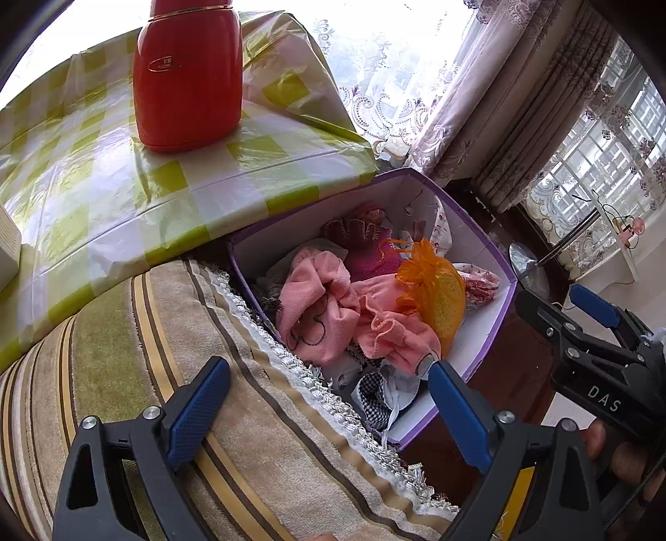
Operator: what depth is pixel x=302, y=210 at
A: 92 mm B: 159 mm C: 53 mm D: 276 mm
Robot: D
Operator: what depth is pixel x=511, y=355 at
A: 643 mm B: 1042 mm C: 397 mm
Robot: B
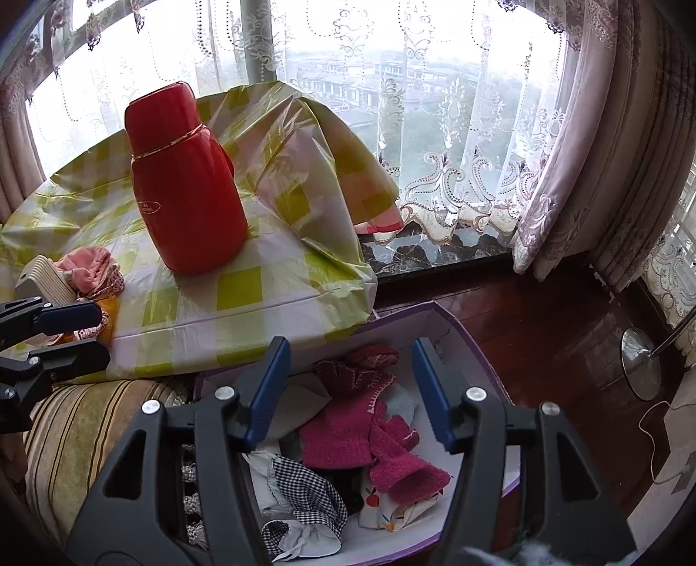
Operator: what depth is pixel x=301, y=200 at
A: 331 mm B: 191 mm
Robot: A
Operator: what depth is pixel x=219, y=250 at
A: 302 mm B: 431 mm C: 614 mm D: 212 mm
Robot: A
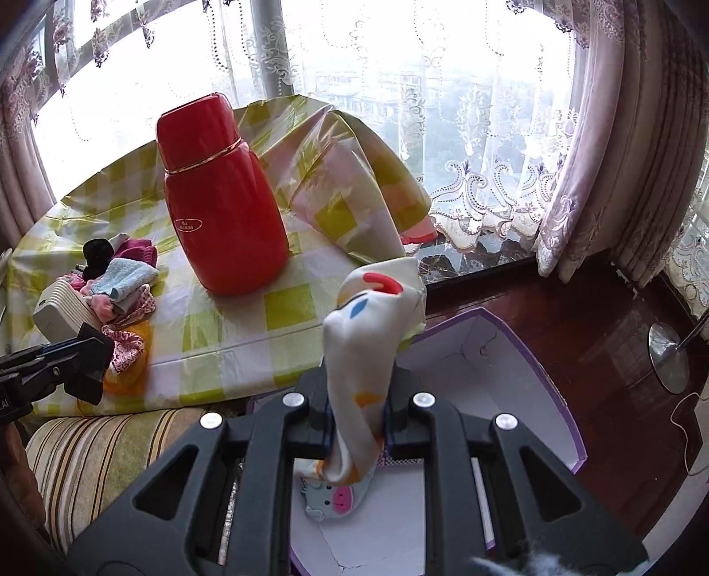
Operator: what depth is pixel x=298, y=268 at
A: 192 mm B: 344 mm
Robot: B
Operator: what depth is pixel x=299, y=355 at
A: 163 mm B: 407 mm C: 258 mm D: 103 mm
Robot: C
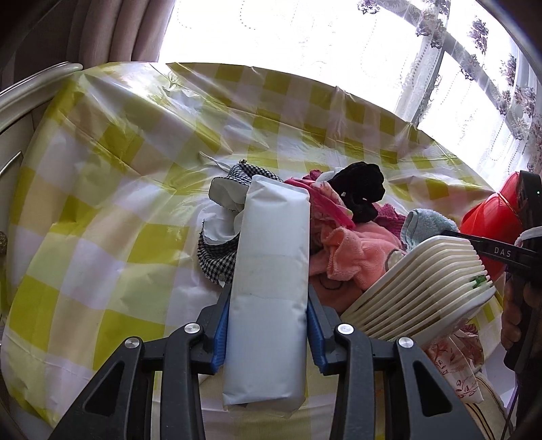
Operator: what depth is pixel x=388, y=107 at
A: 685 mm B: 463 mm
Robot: B
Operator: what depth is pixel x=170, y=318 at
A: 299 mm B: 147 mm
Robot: B
